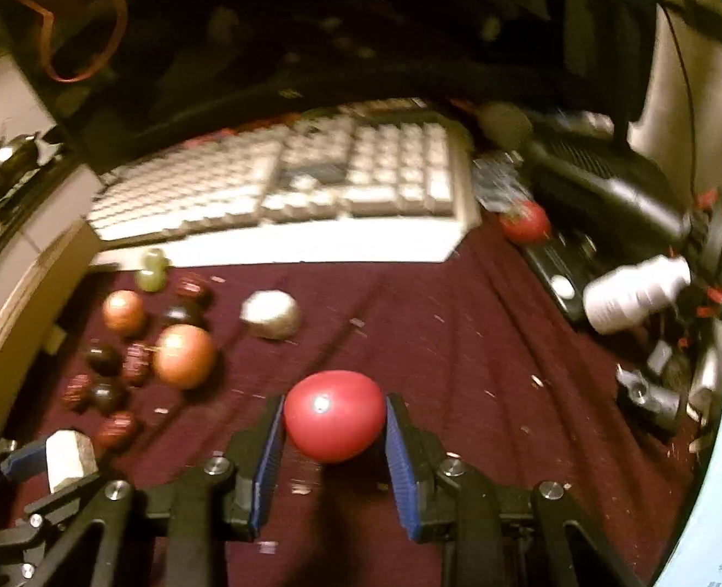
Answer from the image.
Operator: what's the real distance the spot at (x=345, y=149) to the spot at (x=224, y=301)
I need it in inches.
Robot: That's roughly 6.0 in.
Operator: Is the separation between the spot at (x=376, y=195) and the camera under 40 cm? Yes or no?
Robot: yes
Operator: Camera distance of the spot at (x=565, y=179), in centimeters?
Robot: 16.2 cm.
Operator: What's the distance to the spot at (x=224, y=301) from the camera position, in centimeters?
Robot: Roughly 21.4 cm.
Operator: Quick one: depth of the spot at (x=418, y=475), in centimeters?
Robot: 7.3 cm, roughly.
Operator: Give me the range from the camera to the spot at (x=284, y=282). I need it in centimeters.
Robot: 21.5 cm from the camera.
